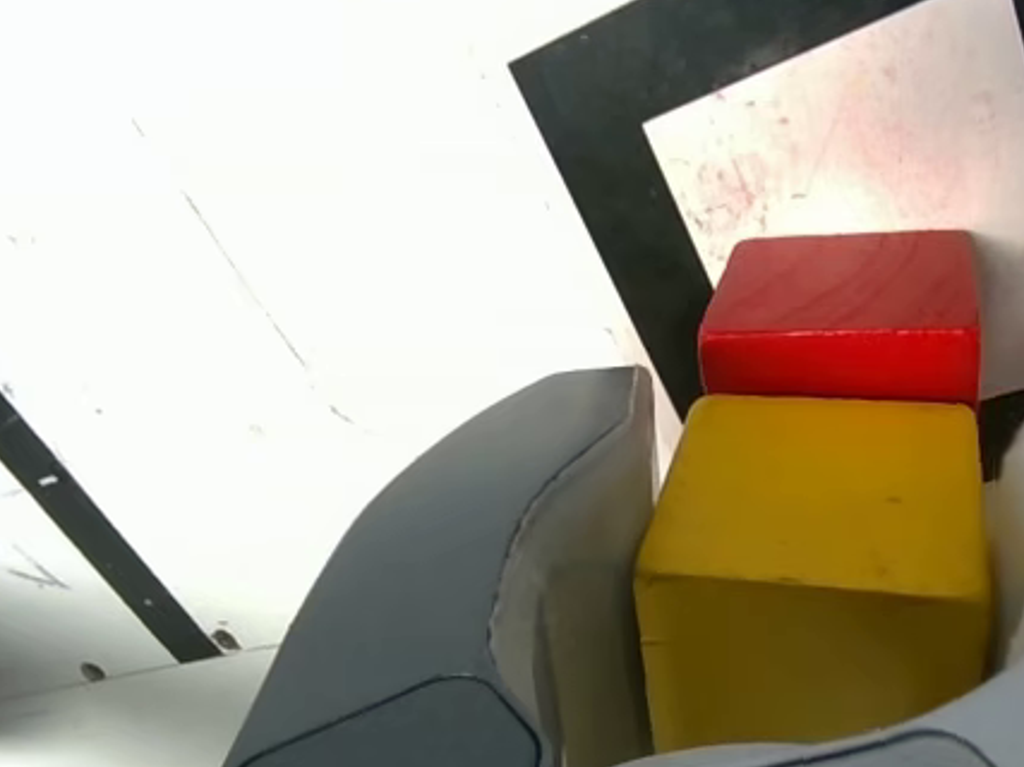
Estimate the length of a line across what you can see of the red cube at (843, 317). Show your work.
Actual size ≈ 4.0 cm
Endpoints: (703, 317), (979, 317)
Size in the image = 979 - 703 = 276 px
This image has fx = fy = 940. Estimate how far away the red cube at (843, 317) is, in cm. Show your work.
Distance from the camera = focal length · actual size / size in the image = 940 · 4.0 / 276 = 13.6 cm
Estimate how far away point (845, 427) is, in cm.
12.6
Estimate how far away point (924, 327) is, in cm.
12.9
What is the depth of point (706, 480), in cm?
12.0
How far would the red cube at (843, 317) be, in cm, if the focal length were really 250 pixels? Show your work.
Distance from the camera = focal length · actual size / size in the image = 250 · 4.0 / 276 = 3.6 cm
